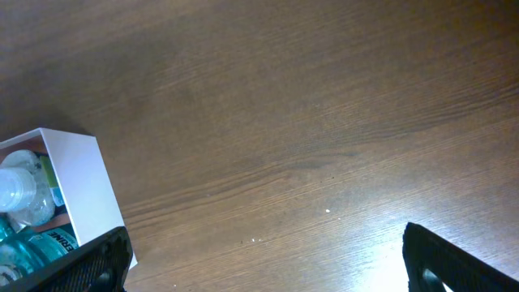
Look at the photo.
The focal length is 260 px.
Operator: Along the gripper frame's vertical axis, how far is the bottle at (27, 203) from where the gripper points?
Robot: Move the gripper 88 mm down.
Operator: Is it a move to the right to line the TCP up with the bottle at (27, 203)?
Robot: Nope
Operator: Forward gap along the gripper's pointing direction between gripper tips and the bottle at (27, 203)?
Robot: Estimated 137 mm.
